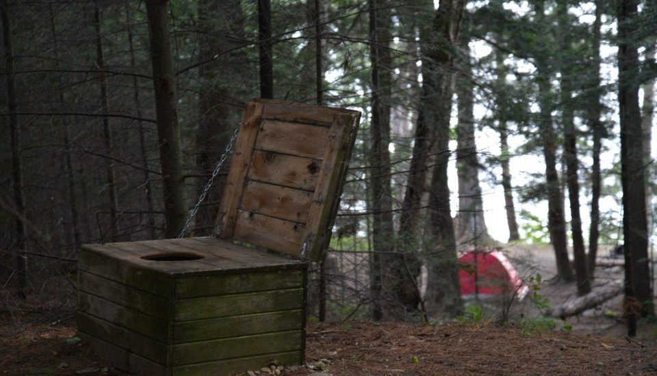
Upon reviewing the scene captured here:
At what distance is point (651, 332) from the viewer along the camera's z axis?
12156 mm

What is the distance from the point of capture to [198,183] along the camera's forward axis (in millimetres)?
7969

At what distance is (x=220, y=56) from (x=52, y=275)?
353 cm

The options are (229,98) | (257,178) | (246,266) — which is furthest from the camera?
(229,98)

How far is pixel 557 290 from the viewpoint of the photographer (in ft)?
59.5

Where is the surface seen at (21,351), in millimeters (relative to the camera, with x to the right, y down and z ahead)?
(-2326, 1237, 5488)

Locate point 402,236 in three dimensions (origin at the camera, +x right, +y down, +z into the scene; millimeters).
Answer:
(870, 578, 8562)

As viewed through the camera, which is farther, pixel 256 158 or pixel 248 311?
pixel 256 158

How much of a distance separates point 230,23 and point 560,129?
7995 mm

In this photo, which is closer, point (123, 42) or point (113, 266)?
point (113, 266)

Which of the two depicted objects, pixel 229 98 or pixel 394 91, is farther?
pixel 394 91

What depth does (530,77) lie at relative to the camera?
50.7 ft

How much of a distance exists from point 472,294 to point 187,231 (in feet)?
40.7

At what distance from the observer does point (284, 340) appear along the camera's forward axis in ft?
15.6

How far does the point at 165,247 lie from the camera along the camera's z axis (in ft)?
17.0

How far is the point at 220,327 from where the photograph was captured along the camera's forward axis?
4.46 meters

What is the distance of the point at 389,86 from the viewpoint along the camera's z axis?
24.2 feet

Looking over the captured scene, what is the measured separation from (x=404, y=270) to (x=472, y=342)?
4007mm

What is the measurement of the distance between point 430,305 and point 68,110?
300 inches

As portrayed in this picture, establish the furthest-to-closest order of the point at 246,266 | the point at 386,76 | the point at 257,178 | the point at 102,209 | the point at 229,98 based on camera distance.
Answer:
the point at 386,76 > the point at 102,209 > the point at 229,98 > the point at 257,178 > the point at 246,266

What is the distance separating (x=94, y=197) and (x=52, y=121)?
1242mm

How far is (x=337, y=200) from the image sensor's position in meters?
4.96

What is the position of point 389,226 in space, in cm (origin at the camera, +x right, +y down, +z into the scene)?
(78, 49, 926)
